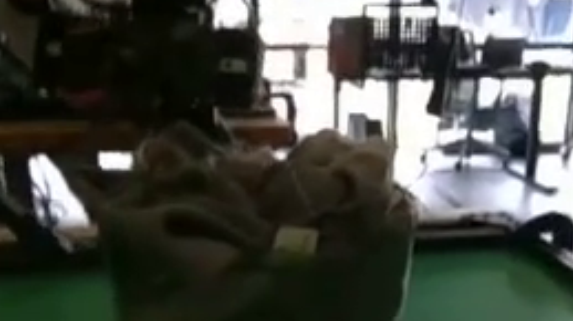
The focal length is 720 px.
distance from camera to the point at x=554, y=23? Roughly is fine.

approximately 479 cm

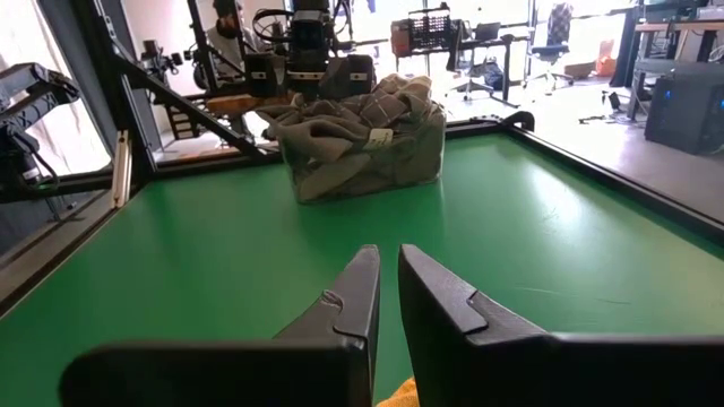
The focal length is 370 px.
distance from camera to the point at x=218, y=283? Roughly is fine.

approximately 40 cm

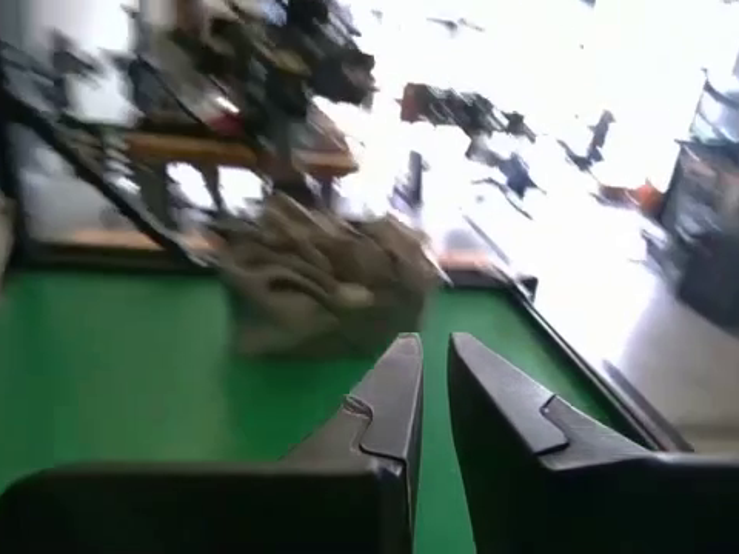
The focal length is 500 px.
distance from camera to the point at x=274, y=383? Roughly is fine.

approximately 59 cm

